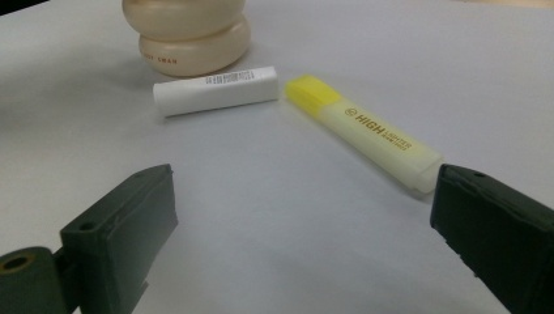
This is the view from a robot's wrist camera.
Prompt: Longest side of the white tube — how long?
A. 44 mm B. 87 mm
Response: B

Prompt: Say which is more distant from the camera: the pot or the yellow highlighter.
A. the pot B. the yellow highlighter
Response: A

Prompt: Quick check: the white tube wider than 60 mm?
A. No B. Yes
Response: A

